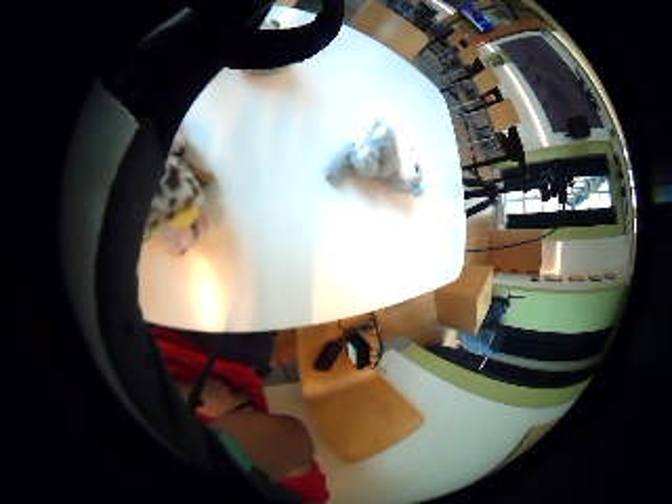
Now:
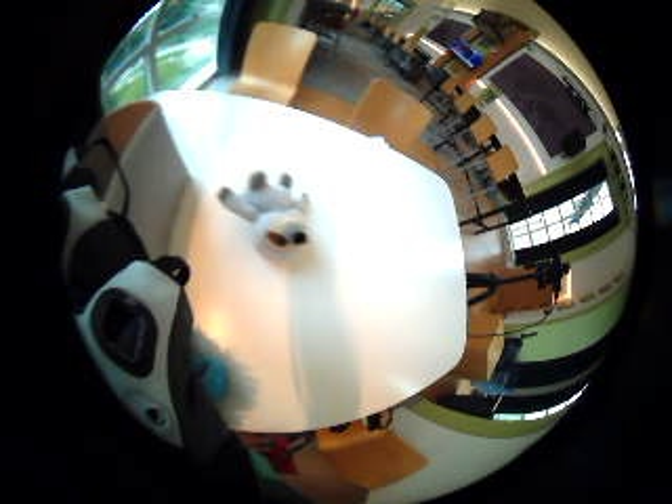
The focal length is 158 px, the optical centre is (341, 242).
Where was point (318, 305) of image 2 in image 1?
[283, 115]
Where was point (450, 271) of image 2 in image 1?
[445, 155]
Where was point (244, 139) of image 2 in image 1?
out of view
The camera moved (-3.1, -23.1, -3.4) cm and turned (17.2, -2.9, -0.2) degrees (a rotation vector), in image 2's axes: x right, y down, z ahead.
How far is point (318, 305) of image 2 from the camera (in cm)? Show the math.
Same point in image 1: (283, 115)
Lens distortion: too large to triangulate
Depth ≈ 26.4 cm
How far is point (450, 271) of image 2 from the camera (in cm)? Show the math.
Same point in image 1: (445, 155)
Lens distortion: too large to triangulate
Depth ≈ 44.9 cm
